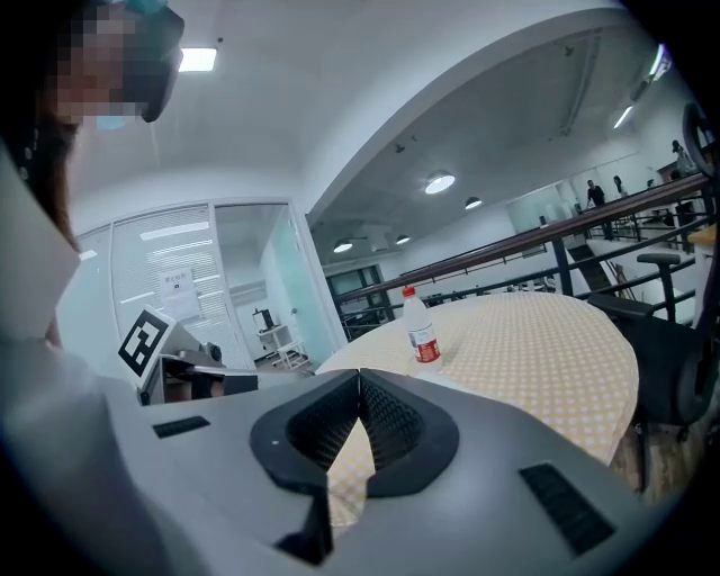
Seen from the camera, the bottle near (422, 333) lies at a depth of 38.3cm.
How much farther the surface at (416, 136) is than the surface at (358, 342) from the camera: 150.4cm.
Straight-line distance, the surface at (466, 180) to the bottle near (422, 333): 539.8cm.
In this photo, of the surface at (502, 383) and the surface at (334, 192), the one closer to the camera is the surface at (502, 383).
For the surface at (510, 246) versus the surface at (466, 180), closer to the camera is the surface at (510, 246).
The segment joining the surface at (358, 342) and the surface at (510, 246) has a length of 101.2cm.
